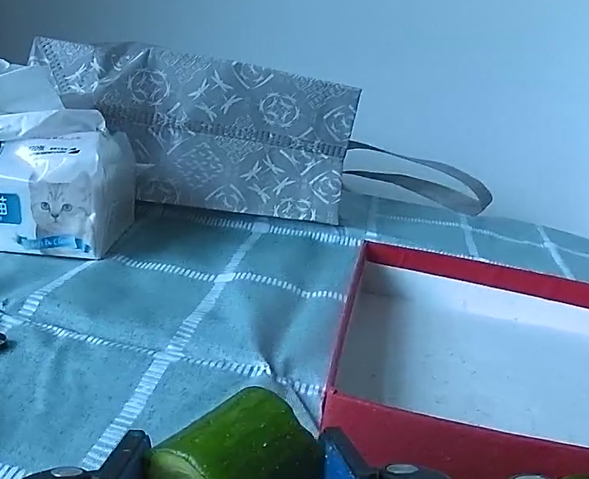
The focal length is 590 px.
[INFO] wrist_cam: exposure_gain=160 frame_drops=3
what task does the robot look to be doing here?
It seems to be moving the green vegetable, probably to put it in the open box.
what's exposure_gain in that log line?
160
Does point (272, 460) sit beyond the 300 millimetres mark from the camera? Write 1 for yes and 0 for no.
0
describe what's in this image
A gripper holds a green cucumber- or zucchini-like piece over a teal checked cloth, with an open red box with a white interior, a patterned grey bag and a tissue pack with a cat on it nearby.
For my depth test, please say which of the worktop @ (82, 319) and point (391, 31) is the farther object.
The more distant is point (391, 31).
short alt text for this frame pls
Gripper holding green vegetable beside open red box
